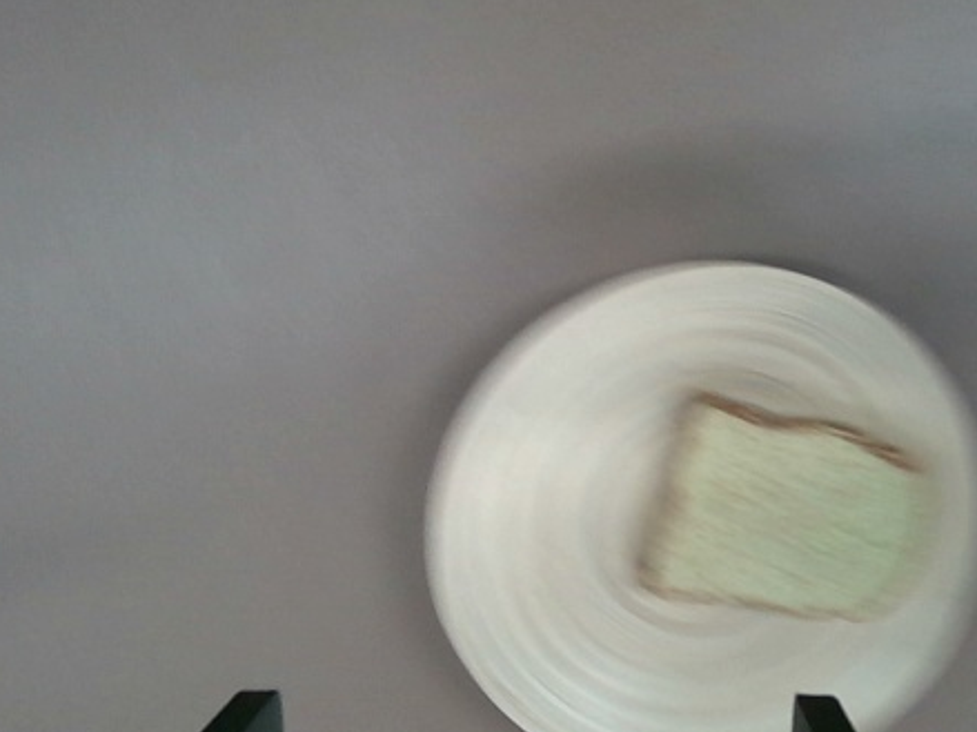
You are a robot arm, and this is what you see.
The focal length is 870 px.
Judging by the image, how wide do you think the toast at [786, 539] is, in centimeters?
15.2 centimeters

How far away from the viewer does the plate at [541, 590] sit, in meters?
0.481 meters

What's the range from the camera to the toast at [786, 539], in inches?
18.7 inches

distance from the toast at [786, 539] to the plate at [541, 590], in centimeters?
13.8 centimeters

